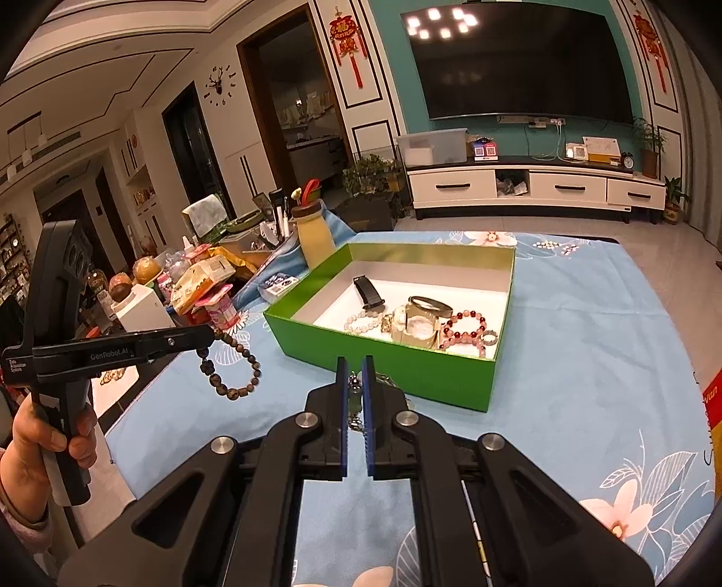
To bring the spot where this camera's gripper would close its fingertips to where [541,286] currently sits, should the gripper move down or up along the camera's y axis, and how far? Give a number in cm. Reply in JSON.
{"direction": "up", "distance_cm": 4.7}

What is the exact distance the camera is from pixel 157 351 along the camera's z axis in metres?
0.151

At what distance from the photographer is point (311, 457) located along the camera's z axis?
0.224 ft

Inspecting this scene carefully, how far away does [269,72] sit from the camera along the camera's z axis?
2.845 m

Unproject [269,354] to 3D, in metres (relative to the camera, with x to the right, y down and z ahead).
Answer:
(-0.126, 0.088, 0.383)

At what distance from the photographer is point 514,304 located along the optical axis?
340mm

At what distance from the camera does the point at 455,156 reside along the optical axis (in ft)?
5.250

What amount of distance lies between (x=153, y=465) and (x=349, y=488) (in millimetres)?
263

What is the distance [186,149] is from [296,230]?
3.855 metres

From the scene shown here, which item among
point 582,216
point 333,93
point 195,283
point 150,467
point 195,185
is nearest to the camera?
point 150,467

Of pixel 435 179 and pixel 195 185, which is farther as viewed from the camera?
pixel 195 185

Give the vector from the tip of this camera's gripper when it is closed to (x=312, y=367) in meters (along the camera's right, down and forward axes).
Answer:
(-0.057, 0.057, 0.213)

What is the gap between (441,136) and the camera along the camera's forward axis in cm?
154.3

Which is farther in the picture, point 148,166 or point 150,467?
point 148,166

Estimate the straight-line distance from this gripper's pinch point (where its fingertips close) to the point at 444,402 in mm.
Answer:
165

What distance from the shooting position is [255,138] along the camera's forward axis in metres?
2.374

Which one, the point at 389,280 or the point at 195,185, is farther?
the point at 195,185

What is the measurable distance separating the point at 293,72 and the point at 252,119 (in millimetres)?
1702

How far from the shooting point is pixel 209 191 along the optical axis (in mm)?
3360

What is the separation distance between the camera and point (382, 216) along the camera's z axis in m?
1.868

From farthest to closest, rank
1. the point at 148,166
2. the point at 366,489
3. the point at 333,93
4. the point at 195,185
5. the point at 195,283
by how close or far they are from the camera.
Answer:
the point at 195,185 > the point at 148,166 > the point at 333,93 > the point at 195,283 > the point at 366,489

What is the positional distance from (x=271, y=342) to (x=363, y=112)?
211.4 centimetres

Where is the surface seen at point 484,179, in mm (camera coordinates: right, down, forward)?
(831, -742, 1567)

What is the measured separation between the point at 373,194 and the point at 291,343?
1829 mm

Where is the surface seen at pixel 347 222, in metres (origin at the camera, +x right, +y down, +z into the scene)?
(-0.069, -0.514, 1.969)

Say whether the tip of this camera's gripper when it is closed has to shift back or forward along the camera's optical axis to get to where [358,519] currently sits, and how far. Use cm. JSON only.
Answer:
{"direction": "forward", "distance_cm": 4.1}

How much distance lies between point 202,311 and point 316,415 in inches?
21.75
